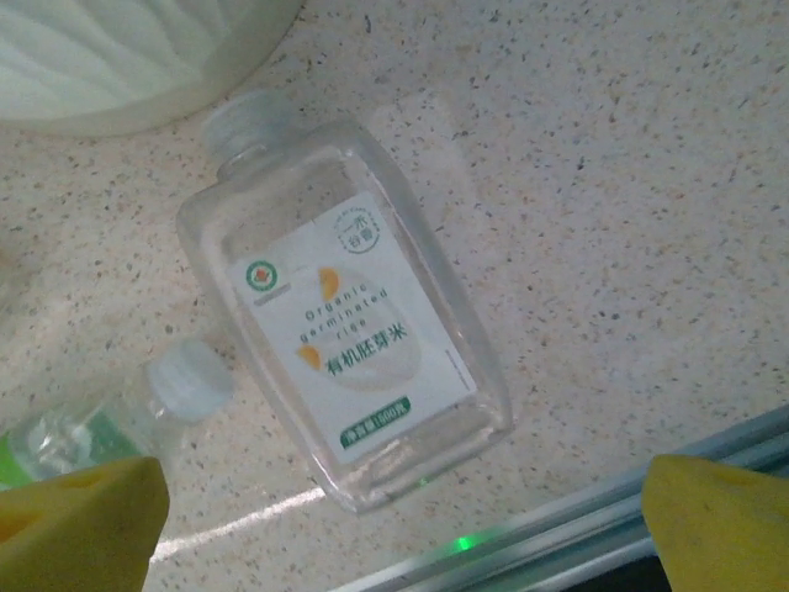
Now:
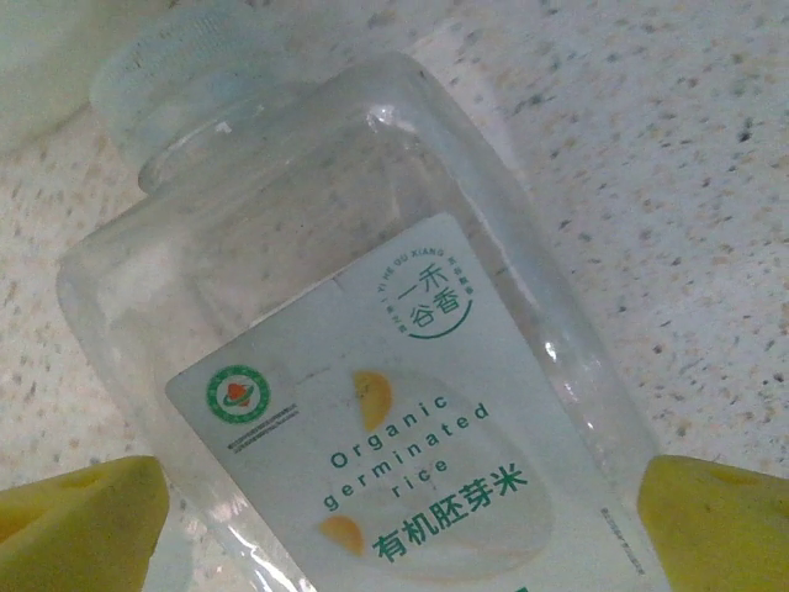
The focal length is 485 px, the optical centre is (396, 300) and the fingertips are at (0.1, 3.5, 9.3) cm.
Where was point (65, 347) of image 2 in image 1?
[165, 249]
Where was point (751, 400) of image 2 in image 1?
[585, 326]
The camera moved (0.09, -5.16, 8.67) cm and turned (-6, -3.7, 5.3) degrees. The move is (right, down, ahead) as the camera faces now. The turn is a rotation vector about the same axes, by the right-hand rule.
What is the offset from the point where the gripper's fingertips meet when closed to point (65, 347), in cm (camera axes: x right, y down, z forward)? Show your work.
In image 1: (165, 249)
Lens distortion: small
With the camera's turn undone = (165, 249) rotated by (6, 3.7, -5.3) degrees = (193, 219)
Shift in x = 193 - 65 = 128 px
Pixels from centre = 193 - 396 = -203 px
Depth = (focal length · move right - pixels from centre · move ahead) / shift = (485 · 0.09 - (-203) · 8.67) / 128 = (43.65 - (-1760.01)) / 128 = 1803.66 / 128 = 14.1 cm
Right of the camera ≈ -9.8 cm
Down from the camera ≈ 1.4 cm
From the fingertips = (right, down, depth) - fingertips = (-9.8, 1.4, 14.1) - (0.1, 3.5, 9.3) = (-9.9, -2.1, 4.8) cm
Would the fingertips close on that exact spot? no
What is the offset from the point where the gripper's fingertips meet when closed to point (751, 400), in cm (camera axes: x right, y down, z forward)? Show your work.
In image 1: (585, 326)
Lens distortion: small
With the camera's turn undone = (585, 326) rotated by (6, 3.7, -5.3) degrees = (622, 256)
Shift in y = 256 - 400 = -144 px
Pixels from centre = 256 - 300 = -44 px
Depth = (focal length · move down - pixels from centre · move ahead) / shift = (485 · (-5.16) - (-44) · 8.67) / (-144) = (-2502.6 - (-381.48)) / (-144) = -2121.12 / (-144) = 14.7 cm
Right of the camera ≈ 10.9 cm
Down from the camera ≈ 3.1 cm
From the fingertips = (right, down, depth) - fingertips = (10.9, 3.1, 14.7) - (0.1, 3.5, 9.3) = (10.8, -0.4, 5.4) cm
Would the fingertips close on that exact spot? no
